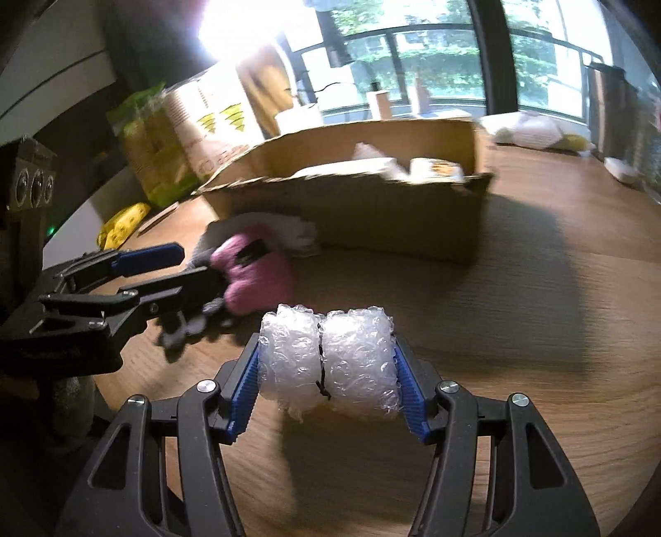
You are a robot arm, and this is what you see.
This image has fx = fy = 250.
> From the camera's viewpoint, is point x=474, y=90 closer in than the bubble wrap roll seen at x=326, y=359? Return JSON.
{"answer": false}
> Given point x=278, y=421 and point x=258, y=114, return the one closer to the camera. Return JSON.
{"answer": "point x=278, y=421"}
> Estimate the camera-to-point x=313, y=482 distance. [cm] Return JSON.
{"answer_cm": 9.2}
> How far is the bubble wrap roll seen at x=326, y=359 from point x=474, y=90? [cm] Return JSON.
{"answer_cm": 226.0}
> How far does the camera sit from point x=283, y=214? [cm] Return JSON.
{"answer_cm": 19.8}
